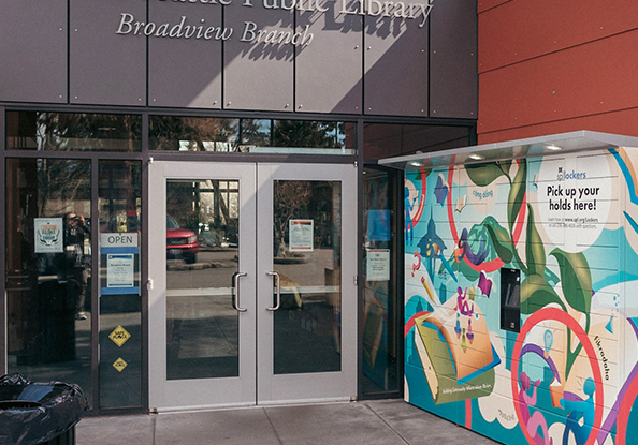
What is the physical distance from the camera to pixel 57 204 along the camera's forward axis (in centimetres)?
669

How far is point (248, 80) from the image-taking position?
22.9ft

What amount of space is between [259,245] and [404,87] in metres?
2.12

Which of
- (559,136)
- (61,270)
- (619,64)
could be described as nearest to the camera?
(559,136)

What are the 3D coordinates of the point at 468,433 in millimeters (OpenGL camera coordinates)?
(1245, -1759, -6049)

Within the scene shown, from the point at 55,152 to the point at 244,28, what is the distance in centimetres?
205

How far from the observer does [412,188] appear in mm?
6951

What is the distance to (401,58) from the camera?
288 inches

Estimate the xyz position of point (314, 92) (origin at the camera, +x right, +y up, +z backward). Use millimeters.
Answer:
(-44, 1249, -7121)

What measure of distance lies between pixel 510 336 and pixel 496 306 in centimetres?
27

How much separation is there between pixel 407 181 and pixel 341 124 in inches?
34.8

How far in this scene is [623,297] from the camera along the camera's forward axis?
4.63 metres

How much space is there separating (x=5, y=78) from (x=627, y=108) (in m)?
5.19

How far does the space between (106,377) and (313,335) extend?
6.37 feet

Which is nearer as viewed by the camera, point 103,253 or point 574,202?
point 574,202

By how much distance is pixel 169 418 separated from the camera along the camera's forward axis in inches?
263

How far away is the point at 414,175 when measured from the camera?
694cm

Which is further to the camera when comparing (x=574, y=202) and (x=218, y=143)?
(x=218, y=143)

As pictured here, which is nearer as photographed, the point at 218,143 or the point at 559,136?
the point at 559,136

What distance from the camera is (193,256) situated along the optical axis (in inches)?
274

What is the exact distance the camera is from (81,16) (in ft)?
21.9

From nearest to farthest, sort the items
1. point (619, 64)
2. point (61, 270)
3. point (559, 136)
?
point (559, 136)
point (619, 64)
point (61, 270)

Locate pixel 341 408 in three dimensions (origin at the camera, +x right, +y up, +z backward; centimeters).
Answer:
(21, -177, -700)
